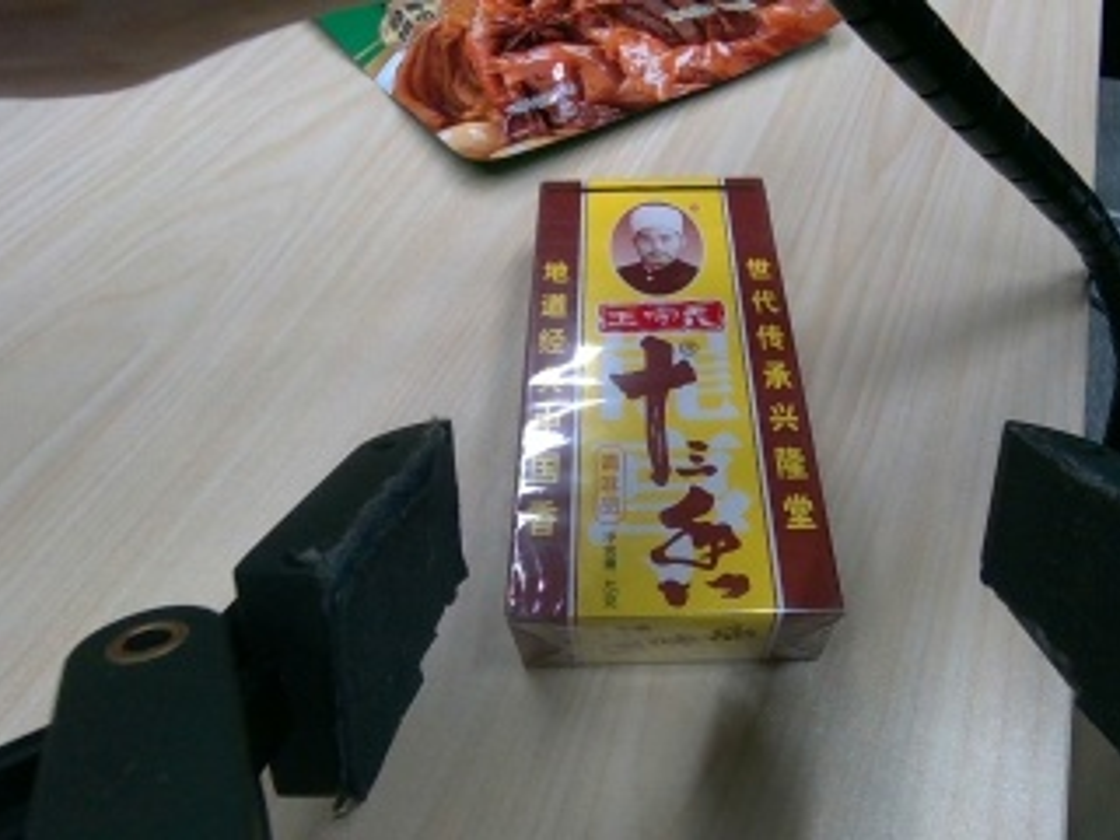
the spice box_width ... 57 millimeters
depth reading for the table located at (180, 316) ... 200 millimeters
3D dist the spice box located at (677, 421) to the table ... 141 millimeters
